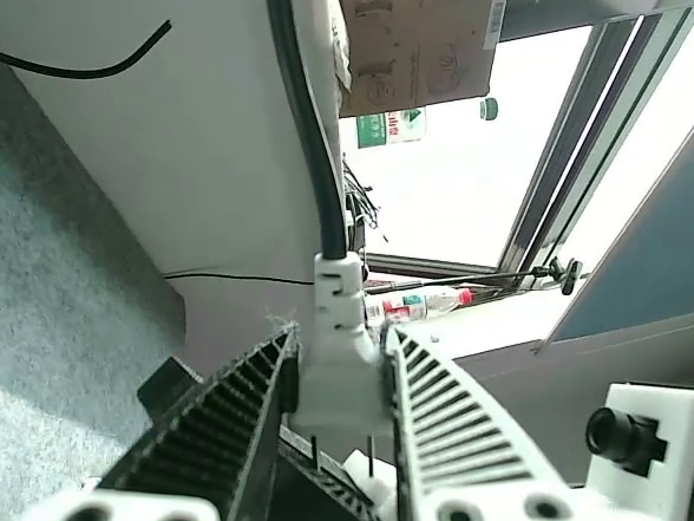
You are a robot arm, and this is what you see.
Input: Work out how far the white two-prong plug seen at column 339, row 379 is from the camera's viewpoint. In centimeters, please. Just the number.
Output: 11.9
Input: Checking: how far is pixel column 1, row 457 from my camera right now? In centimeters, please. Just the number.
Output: 31.4
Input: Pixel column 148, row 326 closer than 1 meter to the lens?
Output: yes
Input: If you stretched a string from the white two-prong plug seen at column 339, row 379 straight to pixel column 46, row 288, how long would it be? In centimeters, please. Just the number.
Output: 37.8
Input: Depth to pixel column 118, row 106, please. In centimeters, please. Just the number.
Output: 50.5
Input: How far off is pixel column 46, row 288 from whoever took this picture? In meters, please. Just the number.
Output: 0.415
